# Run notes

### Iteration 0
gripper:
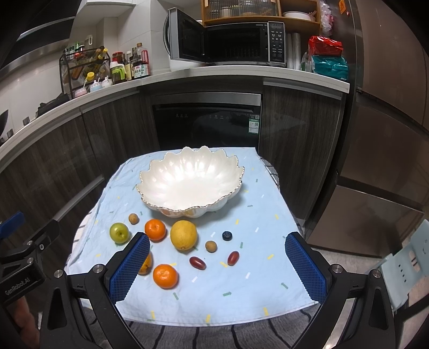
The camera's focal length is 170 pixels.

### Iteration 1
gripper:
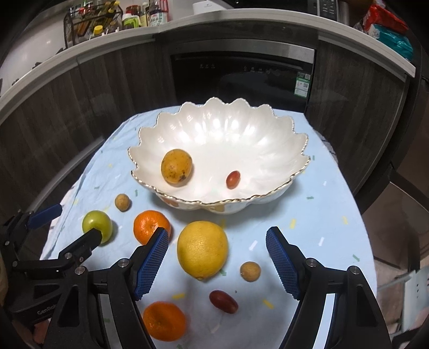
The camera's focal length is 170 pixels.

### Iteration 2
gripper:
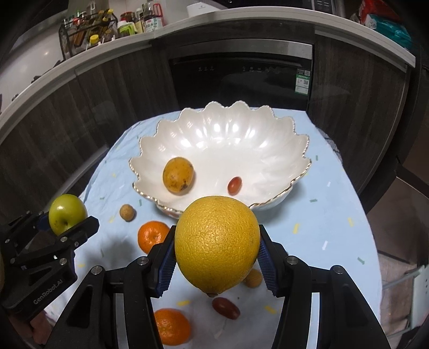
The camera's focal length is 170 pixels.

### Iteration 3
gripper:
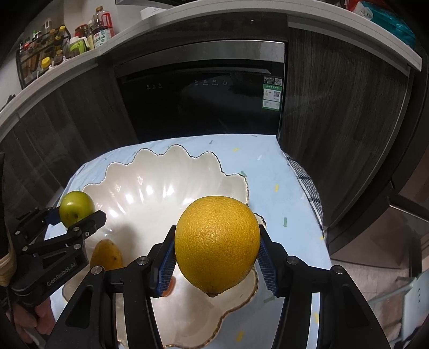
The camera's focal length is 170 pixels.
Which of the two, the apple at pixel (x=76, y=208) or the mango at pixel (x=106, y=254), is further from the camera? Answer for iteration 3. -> the mango

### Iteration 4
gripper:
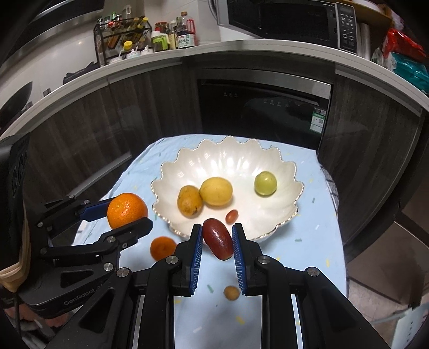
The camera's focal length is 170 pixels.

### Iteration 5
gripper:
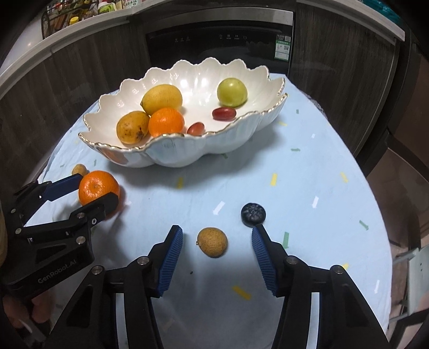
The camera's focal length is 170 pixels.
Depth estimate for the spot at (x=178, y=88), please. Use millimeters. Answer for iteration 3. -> 416 mm
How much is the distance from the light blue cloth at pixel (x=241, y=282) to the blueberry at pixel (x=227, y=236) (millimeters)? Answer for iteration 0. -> 103 mm
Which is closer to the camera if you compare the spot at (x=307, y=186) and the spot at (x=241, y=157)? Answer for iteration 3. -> the spot at (x=307, y=186)
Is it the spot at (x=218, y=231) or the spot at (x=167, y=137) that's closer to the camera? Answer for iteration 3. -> the spot at (x=218, y=231)
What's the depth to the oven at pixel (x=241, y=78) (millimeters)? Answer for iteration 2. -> 492 mm
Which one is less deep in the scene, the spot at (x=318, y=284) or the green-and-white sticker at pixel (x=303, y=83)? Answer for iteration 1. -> the spot at (x=318, y=284)
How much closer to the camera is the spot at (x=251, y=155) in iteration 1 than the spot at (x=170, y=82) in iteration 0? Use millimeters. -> 368 mm
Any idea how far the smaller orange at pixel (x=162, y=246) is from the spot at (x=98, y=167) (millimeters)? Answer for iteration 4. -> 538 mm
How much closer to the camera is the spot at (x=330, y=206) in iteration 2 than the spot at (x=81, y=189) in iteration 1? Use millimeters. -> 50 mm
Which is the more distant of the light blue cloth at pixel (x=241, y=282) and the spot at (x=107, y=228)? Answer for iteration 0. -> the spot at (x=107, y=228)
